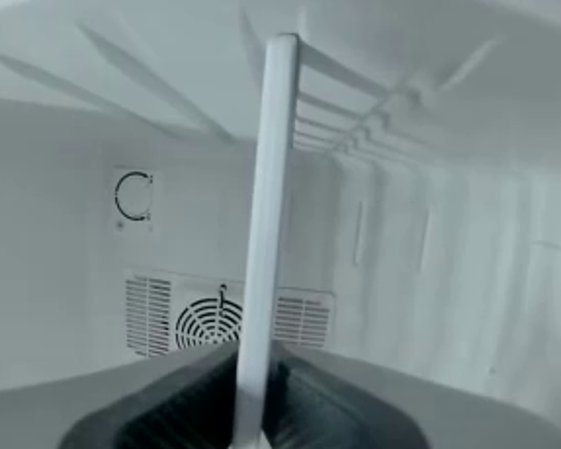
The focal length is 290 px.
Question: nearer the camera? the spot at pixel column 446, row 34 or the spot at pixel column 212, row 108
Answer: spot at pixel column 446, row 34

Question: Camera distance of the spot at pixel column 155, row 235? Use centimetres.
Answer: 26.2

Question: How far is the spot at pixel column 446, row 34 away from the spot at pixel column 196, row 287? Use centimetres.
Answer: 26.2

